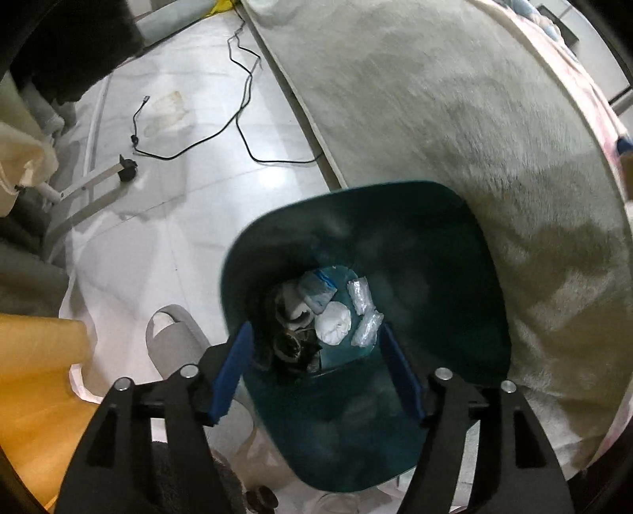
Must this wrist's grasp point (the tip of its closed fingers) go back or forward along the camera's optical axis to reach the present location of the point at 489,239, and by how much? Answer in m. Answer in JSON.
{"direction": "forward", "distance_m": 0.037}

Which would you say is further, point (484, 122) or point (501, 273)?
point (501, 273)

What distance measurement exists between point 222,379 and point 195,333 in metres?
0.366

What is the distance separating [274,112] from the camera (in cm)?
49.4

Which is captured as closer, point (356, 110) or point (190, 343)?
point (356, 110)

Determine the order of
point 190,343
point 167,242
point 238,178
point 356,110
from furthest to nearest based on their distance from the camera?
1. point 238,178
2. point 167,242
3. point 190,343
4. point 356,110

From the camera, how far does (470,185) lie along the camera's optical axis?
0.528ft

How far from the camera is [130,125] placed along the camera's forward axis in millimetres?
420

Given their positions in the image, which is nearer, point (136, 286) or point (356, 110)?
point (356, 110)

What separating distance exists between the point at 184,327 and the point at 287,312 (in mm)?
183

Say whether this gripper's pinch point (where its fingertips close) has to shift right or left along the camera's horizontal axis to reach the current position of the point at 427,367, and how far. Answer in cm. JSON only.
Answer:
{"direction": "right", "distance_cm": 4.2}

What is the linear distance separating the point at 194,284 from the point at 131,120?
0.493 m

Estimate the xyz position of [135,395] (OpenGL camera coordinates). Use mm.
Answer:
(-63, -47, -58)

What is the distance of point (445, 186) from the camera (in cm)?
17.5

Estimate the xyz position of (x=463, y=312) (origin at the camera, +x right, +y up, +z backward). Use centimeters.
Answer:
(15.9, -5.4, -22.1)

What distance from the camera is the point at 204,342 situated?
0.383 m

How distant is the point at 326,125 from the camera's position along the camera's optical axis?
0.348 metres

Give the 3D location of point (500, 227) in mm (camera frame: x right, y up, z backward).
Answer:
(147, 28, -150)

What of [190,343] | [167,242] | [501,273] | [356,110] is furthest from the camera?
[167,242]

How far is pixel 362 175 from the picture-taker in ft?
1.011

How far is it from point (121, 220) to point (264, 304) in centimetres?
35.8

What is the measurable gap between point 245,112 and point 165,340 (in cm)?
51.3

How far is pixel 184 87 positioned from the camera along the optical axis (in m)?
0.470

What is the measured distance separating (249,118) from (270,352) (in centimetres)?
49.5

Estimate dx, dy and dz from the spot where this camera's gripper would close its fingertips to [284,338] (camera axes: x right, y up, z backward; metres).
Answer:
(-0.048, -0.087, -0.243)

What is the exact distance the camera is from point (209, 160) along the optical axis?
444 millimetres

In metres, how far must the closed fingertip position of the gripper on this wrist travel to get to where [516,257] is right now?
0.163
